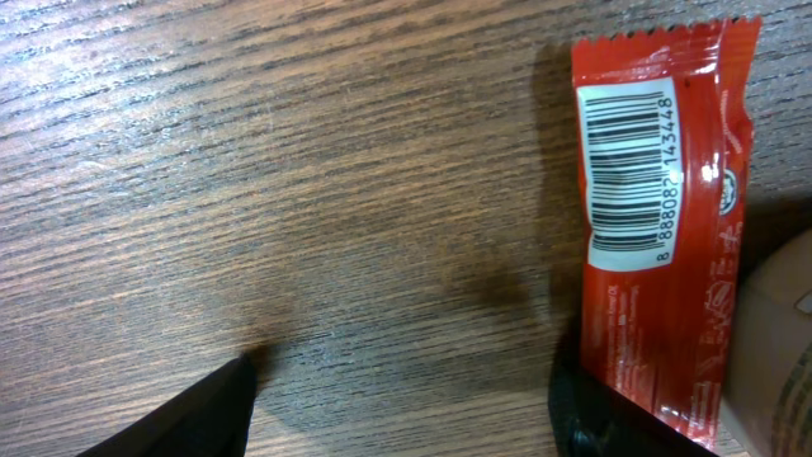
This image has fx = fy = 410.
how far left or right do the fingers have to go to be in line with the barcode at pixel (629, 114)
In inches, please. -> Right 1.5 inches
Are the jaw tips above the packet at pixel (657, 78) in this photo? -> No
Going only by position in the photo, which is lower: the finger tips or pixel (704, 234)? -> The finger tips
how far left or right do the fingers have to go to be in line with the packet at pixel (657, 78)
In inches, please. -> Right 1.7 inches
